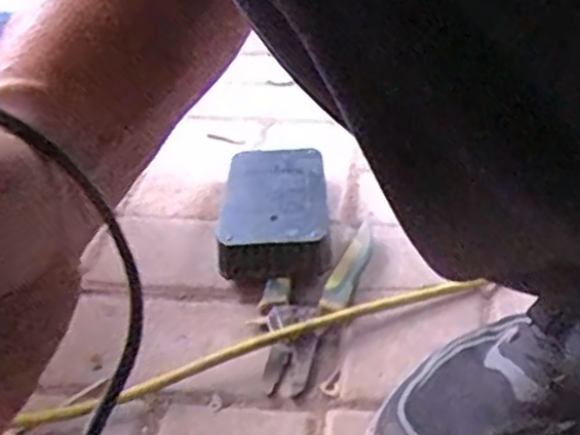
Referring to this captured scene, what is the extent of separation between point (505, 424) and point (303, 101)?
0.496m

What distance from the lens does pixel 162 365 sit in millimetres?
508

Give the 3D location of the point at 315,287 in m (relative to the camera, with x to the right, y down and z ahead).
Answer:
(0.018, 0.050, 0.546)

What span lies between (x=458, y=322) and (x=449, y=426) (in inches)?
5.89

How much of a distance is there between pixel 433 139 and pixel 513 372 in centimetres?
15.7

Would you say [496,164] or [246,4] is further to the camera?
[496,164]

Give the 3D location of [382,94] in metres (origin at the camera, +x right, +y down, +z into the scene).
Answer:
(0.034, -0.045, 0.282)

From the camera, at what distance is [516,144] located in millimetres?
309

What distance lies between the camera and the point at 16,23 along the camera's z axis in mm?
253

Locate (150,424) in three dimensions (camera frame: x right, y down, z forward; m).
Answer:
(-0.082, 0.121, 0.457)

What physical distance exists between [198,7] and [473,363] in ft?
0.770

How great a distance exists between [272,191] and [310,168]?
4.8cm

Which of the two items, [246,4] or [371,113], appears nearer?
[246,4]

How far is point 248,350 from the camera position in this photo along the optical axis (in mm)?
486

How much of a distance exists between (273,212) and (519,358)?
0.775ft

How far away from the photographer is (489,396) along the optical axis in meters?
0.387

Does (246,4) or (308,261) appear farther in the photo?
(308,261)

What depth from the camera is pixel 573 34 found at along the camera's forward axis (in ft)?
0.979

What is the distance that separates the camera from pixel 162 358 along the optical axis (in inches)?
20.09

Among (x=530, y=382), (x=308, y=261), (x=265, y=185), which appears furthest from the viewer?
(x=265, y=185)

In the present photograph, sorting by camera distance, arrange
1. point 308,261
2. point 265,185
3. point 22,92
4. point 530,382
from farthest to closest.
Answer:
1. point 265,185
2. point 308,261
3. point 530,382
4. point 22,92

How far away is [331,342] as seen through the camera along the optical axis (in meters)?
0.508

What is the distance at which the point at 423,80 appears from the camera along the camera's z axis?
0.287m
